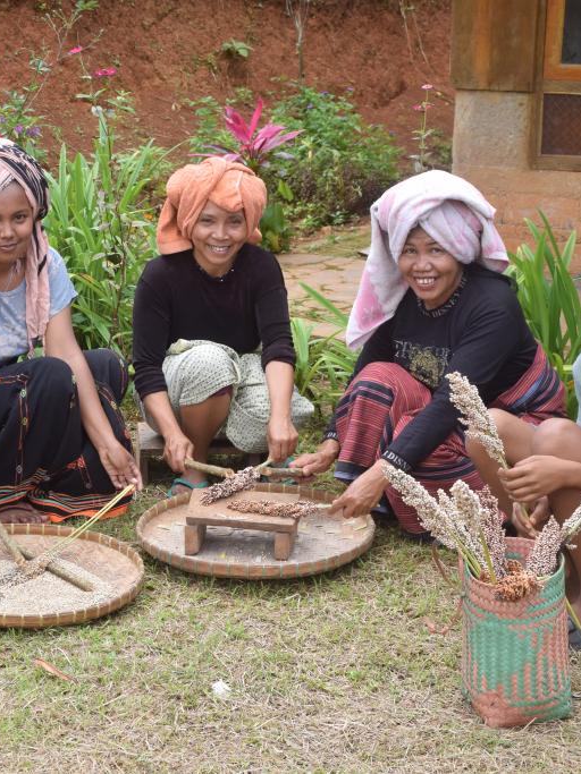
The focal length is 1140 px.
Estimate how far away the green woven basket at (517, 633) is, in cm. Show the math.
Edge pixels: (561, 559), (568, 716)
Actual size: about 33.0 cm
Apparent size = sqrt((568 - 561)^2 + (716 - 559)^2) = 157 px
Depth = focal length * actual size / apparent size = 1140 * 33.0 / 157 = 239.6 cm
